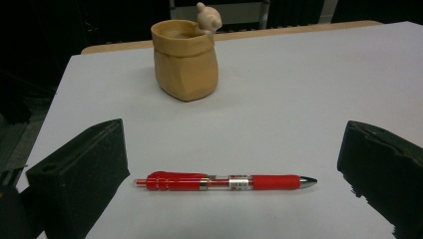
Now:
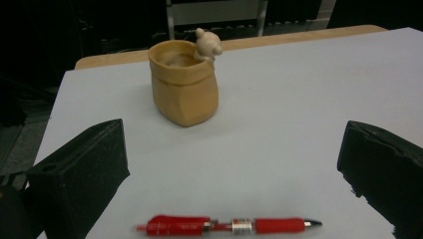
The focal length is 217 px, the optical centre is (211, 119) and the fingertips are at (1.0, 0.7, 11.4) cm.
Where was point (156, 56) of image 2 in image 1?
[159, 32]
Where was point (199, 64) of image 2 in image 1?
[200, 36]
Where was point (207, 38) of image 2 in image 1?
[207, 12]
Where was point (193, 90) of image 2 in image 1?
[193, 62]
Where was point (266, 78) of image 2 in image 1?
[266, 62]
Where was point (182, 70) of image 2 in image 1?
[183, 41]
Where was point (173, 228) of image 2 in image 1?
[171, 182]
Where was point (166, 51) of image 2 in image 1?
[168, 29]
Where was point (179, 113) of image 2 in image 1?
[179, 86]
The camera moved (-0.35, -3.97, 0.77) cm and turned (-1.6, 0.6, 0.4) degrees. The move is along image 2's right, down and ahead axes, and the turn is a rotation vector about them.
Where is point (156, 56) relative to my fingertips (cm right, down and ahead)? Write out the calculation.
In image 1: (159, 32)
Lens distortion: small
With the camera's turn undone = (159, 32) rotated by (1.6, -0.6, -0.4) degrees = (155, 25)
Shift in y = 25 - 56 = -31 px
Pixels from centre = 25 - 119 = -94 px
Depth = (focal length × move down - pixels from centre × move ahead) / shift = (217 × (-3.97) - (-94) × 0.77) / (-31) = (-861.49 - (-72.38)) / (-31) = -789.11 / (-31) = 25.5 cm
Right of the camera = (x - centre x) × depth / focal length = (156 - 211) × 25.5 / 217 = -6.5 cm
Down from the camera = (y - centre y) × depth / focal length = (56 - 119) × 25.5 / 217 = -7.4 cm
From the fingertips = (right, down, depth) - fingertips = (-6.5, -7.4, 25.5) - (1.0, 0.7, 11.4) = (-7.5, -8.1, 14.1) cm
Is that point where the fingertips would close? no
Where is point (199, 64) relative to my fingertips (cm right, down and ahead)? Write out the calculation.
In image 1: (200, 36)
Lens distortion: small
With the camera's turn undone = (200, 36) rotated by (1.6, -0.6, -0.4) degrees = (197, 29)
Shift in y = 29 - 64 = -35 px
Pixels from centre = 29 - 119 = -90 px
Depth = (focal length × move down - pixels from centre × move ahead) / shift = (217 × (-3.97) - (-90) × 0.77) / (-35) = (-861.49 - (-69.3)) / (-35) = -792.19 / (-35) = 22.6 cm
Right of the camera = (x - centre x) × depth / focal length = (199 - 211) × 22.6 / 217 = -1.2 cm
Down from the camera = (y - centre y) × depth / focal length = (64 - 119) × 22.6 / 217 = -5.7 cm
From the fingertips = (right, down, depth) - fingertips = (-1.2, -5.7, 22.6) - (1.0, 0.7, 11.4) = (-2.2, -6.4, 11.2) cm
Is that point where the fingertips would close? no
